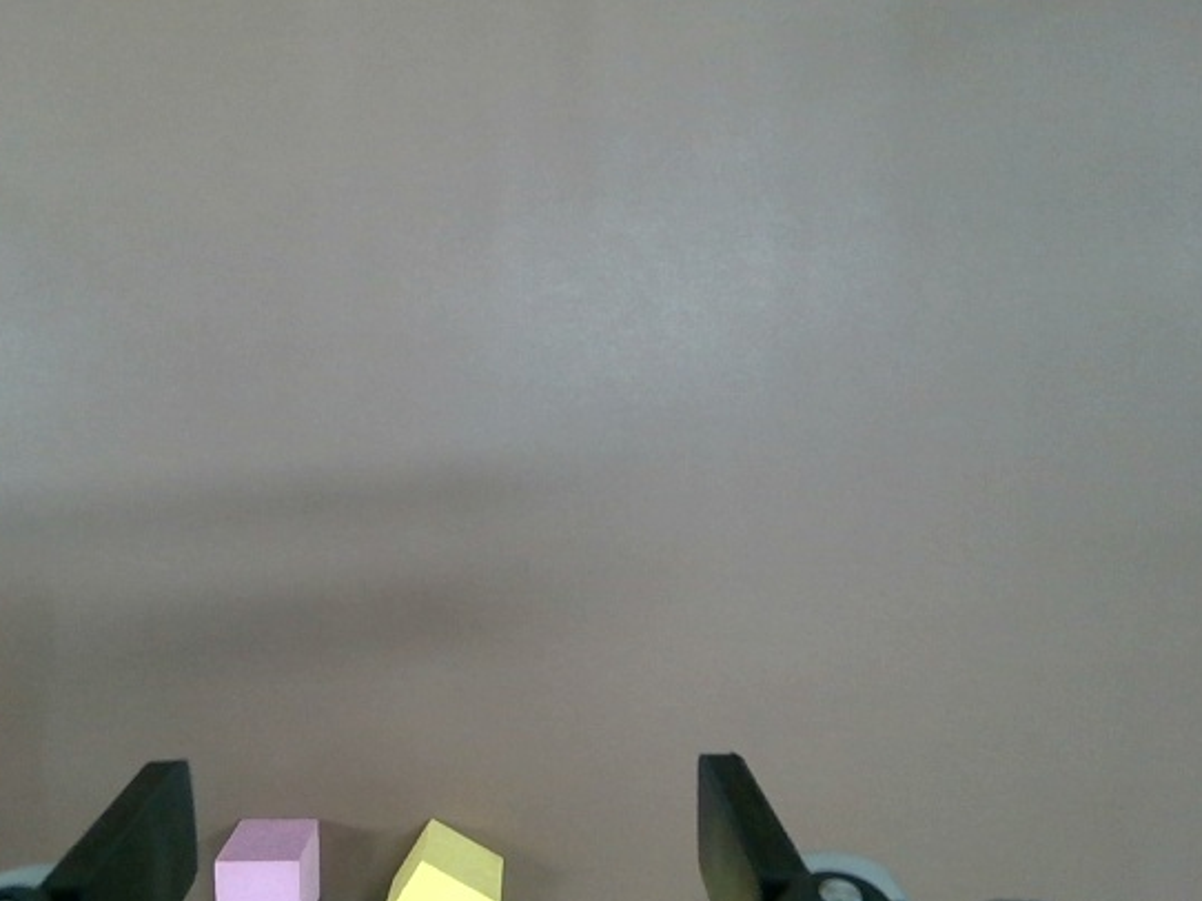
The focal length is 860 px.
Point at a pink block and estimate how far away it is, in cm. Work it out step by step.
Position in the image: (269, 864)
Edge pixels: (216, 882), (318, 882)
Apparent size = 318 - 216 = 102 px
Actual size ≈ 7.1 cm
Depth = focal length × actual size / apparent size = 860 × 7.1 / 102 = 59.9 cm
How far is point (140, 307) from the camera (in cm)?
61.5
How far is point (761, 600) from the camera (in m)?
0.624
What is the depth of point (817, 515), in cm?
61.7
